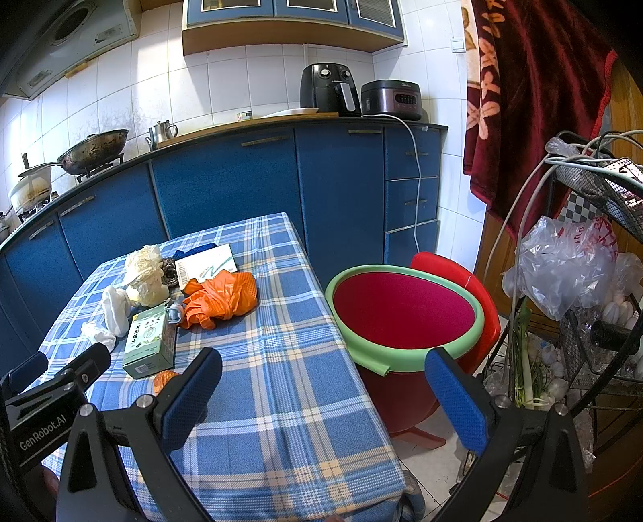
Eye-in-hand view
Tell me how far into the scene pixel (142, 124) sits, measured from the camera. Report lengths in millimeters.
About 764 mm.
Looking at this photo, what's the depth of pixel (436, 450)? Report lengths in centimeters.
About 53.1 cm.
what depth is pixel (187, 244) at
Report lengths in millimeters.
About 484 mm.
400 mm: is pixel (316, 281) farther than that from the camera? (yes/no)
No.
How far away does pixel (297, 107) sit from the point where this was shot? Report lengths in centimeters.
About 108.9 cm.
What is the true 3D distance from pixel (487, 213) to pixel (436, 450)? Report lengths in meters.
About 0.928 m.
